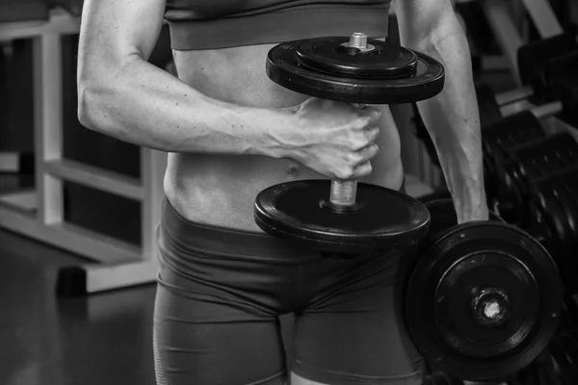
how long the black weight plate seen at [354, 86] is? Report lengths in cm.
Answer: 19.8
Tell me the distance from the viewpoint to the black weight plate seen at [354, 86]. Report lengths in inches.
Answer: 71.5
